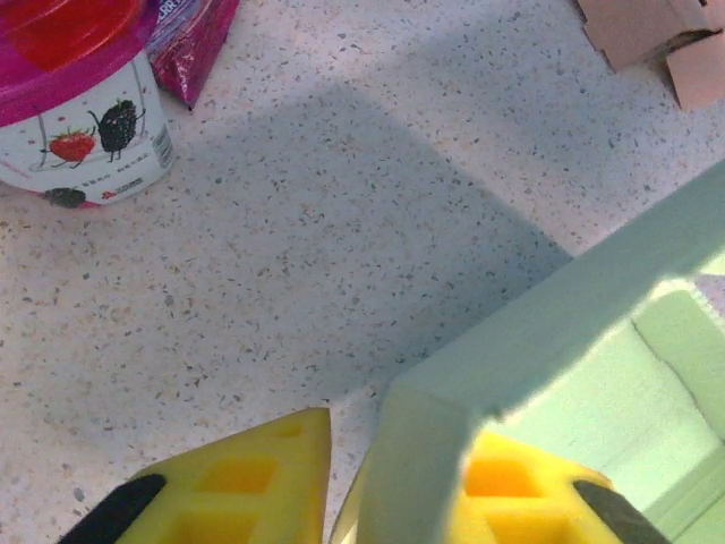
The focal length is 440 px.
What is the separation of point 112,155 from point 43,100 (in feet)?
0.179

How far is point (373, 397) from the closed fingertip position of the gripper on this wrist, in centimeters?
11.1

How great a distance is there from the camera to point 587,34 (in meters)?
0.269

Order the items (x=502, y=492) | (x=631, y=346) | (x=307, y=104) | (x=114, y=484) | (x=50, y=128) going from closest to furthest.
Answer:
(x=502, y=492)
(x=50, y=128)
(x=114, y=484)
(x=631, y=346)
(x=307, y=104)

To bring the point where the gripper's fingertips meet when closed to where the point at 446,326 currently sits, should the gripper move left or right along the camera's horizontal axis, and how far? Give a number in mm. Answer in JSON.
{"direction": "right", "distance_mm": 40}

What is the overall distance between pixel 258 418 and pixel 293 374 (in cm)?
2.4

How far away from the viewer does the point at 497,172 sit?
0.780ft

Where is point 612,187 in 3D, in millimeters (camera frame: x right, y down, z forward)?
(139, -47, 244)

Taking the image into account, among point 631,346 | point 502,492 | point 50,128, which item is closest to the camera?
point 502,492

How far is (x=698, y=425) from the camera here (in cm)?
20.0

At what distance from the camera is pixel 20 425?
18.2 centimetres

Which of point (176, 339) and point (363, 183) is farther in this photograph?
point (363, 183)

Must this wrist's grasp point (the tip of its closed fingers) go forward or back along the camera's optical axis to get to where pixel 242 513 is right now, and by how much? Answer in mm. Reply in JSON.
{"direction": "back", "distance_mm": 35}

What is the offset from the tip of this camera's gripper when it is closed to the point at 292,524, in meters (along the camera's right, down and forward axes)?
(-0.010, -0.003, -0.040)

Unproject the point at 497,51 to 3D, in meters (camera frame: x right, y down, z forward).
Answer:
(0.080, -0.129, 0.258)

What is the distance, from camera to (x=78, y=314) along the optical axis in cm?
19.5

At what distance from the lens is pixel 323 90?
0.237 meters

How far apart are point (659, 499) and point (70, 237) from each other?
0.292 meters

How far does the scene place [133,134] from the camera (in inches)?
6.67

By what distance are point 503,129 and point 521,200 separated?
4.2cm

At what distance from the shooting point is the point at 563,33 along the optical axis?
267 millimetres

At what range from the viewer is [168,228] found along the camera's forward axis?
0.209 m

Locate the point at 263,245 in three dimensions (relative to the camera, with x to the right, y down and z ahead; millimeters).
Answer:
(-48, -13, 213)

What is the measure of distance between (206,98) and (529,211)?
0.180 metres

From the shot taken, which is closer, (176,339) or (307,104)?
(176,339)

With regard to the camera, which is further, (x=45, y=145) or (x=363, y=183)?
(x=363, y=183)

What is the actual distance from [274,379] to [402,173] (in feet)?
0.396
